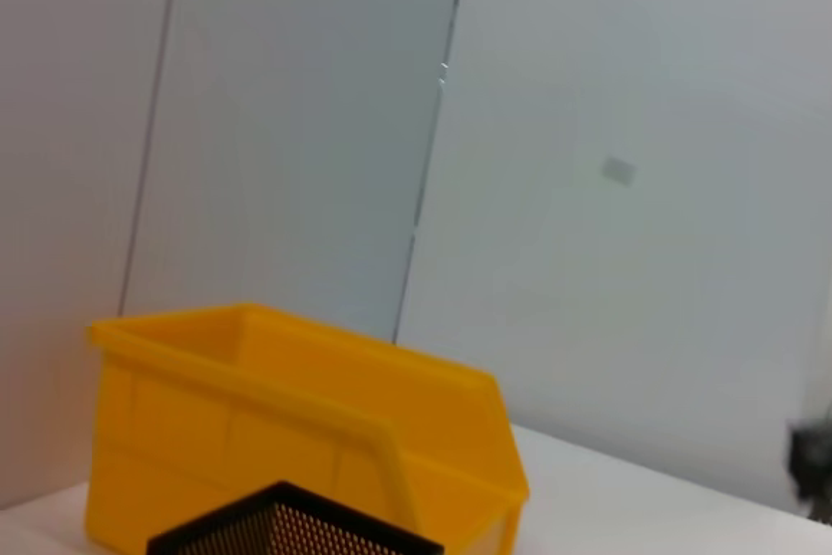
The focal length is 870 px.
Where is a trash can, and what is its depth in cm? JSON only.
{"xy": [275, 434], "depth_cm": 42.4}
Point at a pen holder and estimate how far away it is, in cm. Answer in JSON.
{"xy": [288, 529], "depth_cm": 33.2}
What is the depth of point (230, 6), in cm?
58.9
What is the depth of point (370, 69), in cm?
77.1
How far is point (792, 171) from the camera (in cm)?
79.3
